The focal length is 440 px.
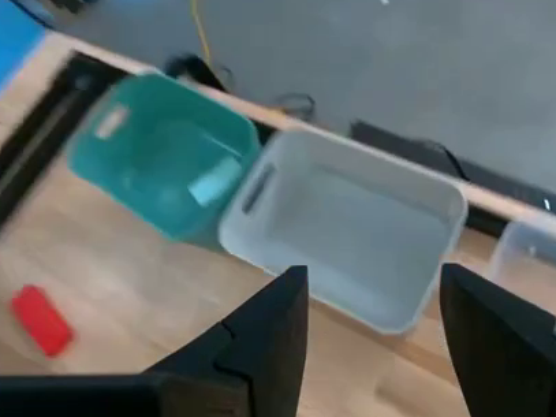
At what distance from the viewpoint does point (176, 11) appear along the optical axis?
85.41 inches

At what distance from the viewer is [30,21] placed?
2445 millimetres

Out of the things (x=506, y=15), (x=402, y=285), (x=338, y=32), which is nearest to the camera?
(x=402, y=285)

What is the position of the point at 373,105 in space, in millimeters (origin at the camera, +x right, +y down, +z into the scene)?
(356, -379, 1602)

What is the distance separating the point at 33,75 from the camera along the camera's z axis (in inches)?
29.02

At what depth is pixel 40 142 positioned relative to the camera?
25.82 inches

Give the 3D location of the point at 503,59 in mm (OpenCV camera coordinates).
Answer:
(809, -536, 1490)

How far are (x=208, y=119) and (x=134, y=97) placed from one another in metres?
0.094

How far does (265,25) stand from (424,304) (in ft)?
5.938

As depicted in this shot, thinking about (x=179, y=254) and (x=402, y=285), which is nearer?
(x=402, y=285)

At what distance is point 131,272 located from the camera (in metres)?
0.540

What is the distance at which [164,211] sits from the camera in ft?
1.814

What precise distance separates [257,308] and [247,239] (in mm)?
378

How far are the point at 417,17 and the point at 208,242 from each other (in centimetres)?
156.9

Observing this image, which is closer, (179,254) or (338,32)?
(179,254)

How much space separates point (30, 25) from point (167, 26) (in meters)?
0.794

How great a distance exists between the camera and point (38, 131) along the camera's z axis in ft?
2.203

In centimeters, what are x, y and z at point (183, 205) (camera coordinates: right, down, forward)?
(-10.9, -0.3, 54.6)

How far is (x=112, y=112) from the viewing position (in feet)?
1.812

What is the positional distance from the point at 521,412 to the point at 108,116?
0.558 meters

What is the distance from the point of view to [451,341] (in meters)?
0.093

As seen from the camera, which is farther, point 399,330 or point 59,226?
point 59,226

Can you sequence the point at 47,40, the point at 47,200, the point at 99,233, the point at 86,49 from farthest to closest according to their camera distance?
1. the point at 47,40
2. the point at 86,49
3. the point at 47,200
4. the point at 99,233
